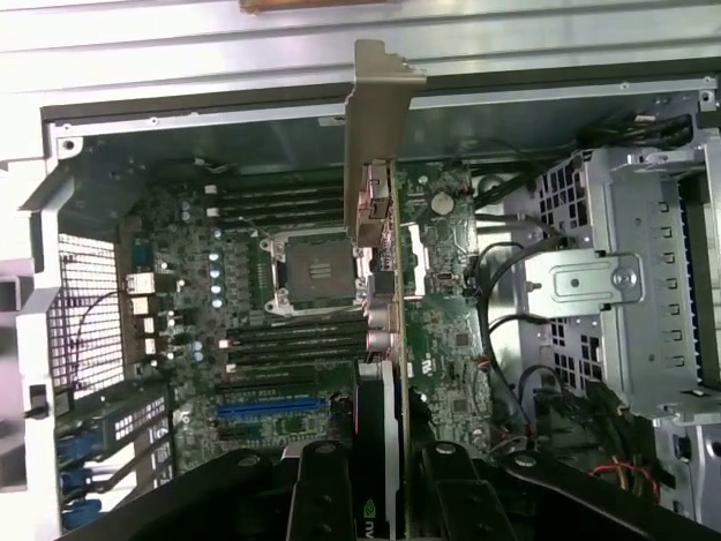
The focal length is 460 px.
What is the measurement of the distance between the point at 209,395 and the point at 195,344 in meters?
0.048

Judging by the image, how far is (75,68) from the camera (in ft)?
1.410

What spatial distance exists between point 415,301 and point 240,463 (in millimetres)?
318

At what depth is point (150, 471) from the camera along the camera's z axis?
0.352 m

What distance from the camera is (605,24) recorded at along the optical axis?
0.435 metres

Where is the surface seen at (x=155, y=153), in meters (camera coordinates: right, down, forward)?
(-0.147, -0.084, 0.324)

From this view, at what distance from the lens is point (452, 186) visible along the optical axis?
1.352ft

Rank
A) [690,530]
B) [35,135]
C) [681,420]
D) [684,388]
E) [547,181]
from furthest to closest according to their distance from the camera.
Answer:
[547,181] > [684,388] > [681,420] > [35,135] > [690,530]

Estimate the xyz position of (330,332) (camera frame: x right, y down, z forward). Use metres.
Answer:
(-0.027, 0.055, 0.402)

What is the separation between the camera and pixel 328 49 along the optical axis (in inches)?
17.11

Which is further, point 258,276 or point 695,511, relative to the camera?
point 258,276

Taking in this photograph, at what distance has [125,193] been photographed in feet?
1.113

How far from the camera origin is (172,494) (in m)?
0.085

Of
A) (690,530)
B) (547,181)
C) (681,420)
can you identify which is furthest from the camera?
(547,181)

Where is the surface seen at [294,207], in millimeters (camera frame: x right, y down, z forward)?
(-59, -56, 406)

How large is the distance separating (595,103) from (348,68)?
233 mm

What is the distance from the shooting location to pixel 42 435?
0.249 meters

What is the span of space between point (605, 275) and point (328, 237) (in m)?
0.223

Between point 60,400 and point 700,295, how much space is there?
1.421 feet

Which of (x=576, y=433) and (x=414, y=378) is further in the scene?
(x=414, y=378)

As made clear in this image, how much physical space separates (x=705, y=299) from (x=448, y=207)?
0.204 metres

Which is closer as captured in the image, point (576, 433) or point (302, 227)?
point (576, 433)

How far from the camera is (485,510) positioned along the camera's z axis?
0.079 m
